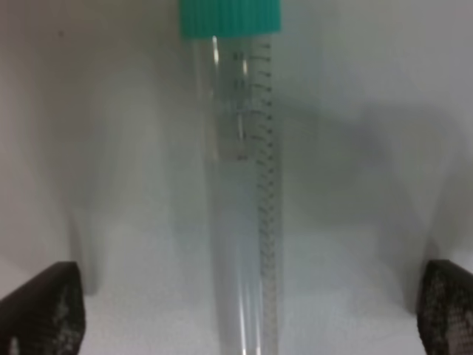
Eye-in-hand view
**Question:** Along the hand's own axes, what displacement gets it to the test tube?
**Answer:** Approximately 0.1 centimetres to the left, 2.3 centimetres up and 1.8 centimetres forward.

**Question:** Estimate the vertical offset, in the gripper frame, from the end-effector axis to the teal cap.
**Answer:** Roughly 6.8 centimetres up.

**Question:** Give me the range from the camera to the teal cap.
**Answer:** Roughly 10.6 centimetres.

